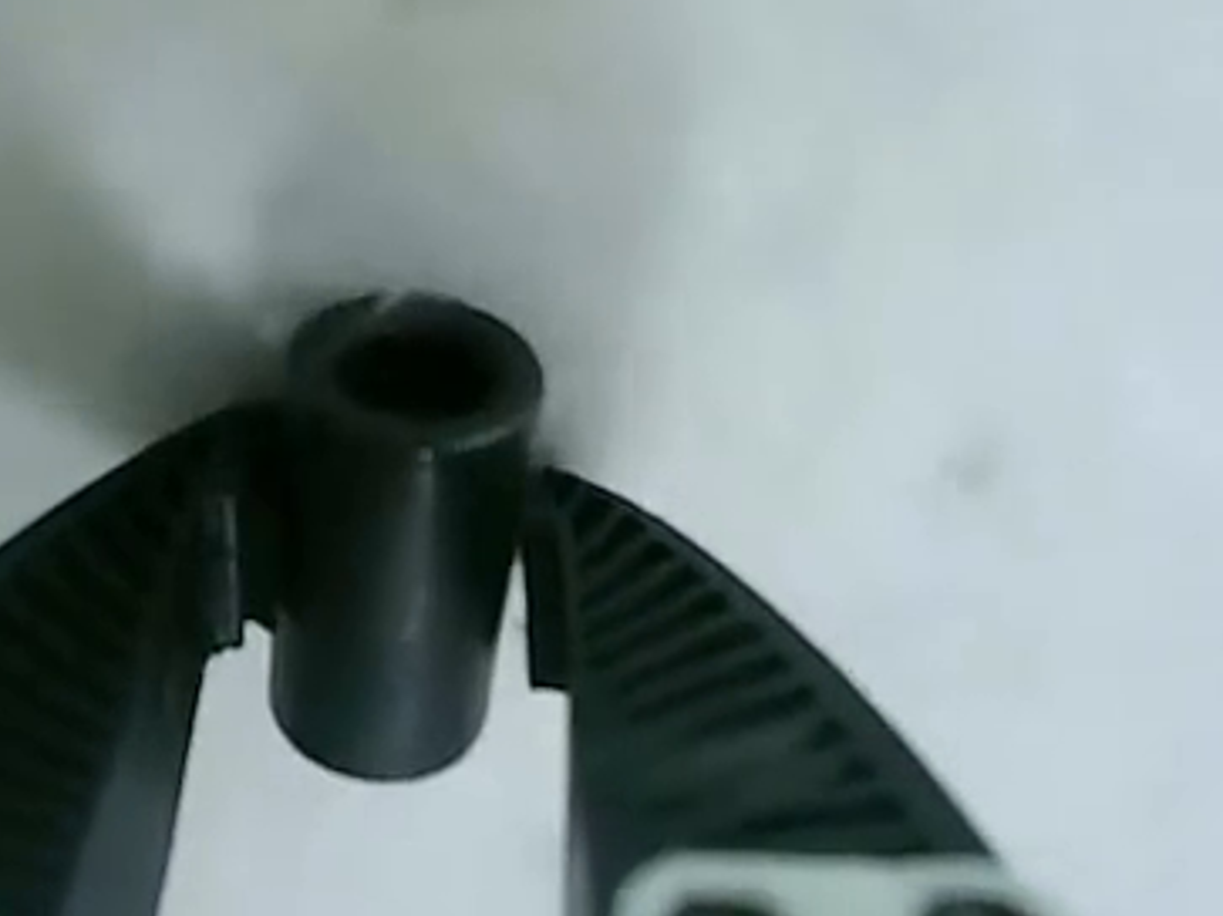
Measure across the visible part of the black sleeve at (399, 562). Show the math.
Real size ≈ 4.4 cm
Opposite edges: (396, 780), (404, 295)
Size in pixels = √((404 - 396)² + (780 - 295)²) = 485 px
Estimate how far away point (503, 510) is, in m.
0.126
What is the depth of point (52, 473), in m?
0.150
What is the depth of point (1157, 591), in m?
0.154
